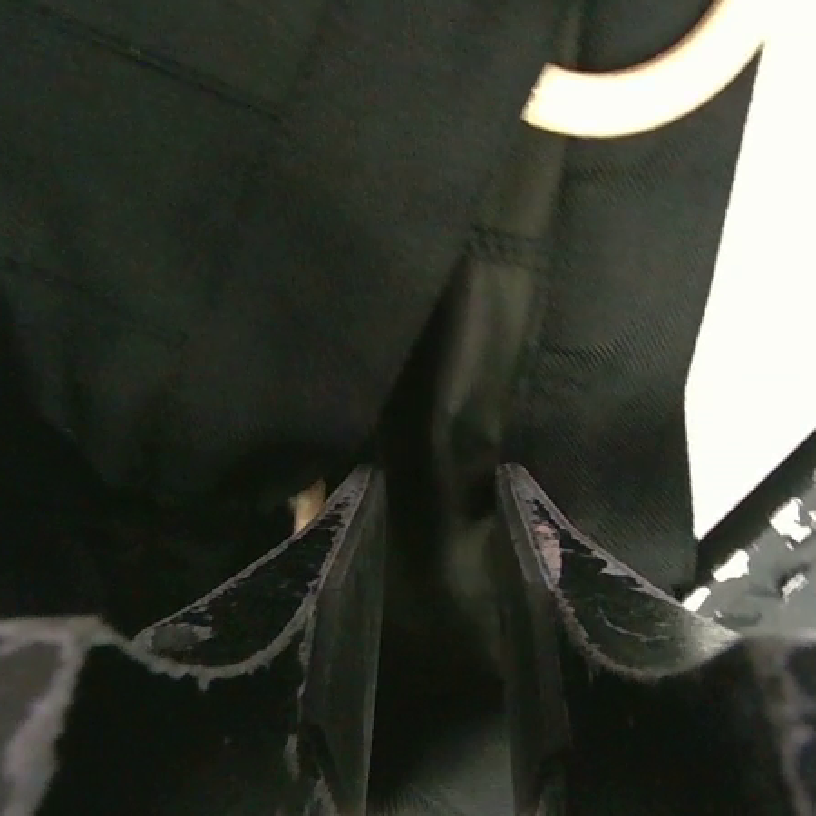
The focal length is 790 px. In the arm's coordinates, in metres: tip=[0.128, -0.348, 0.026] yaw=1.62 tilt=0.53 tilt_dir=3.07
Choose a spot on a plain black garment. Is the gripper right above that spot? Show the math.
Plain black garment: at (102, 218)
Going straight down, the gripper lands at: (438, 479)
Offset right in the image ≈ -0.056 m
Offset up in the image ≈ 0.050 m
Image right, in the arm's axes = (cos(yaw), sin(yaw)) = (cos(1.62), sin(1.62)) = (-0.049, 0.999)
Image up, in the arm's axes = (-sin(yaw), cos(yaw)) = (-0.999, -0.049)
Move = offset right * image right + offset up * image up = -0.056 * (-0.049, 0.999) + 0.050 * (-0.999, -0.049) = (-0.047, -0.058) m
Goal = tip + move = (0.128, -0.348) + (-0.047, -0.058) = (0.081, -0.406) m
Distance to move = sqrt((-0.047)^2 + (-0.058)^2) = 0.075 m
Lined up (within 0.02 m)? 0.075 >= 0.02, so no
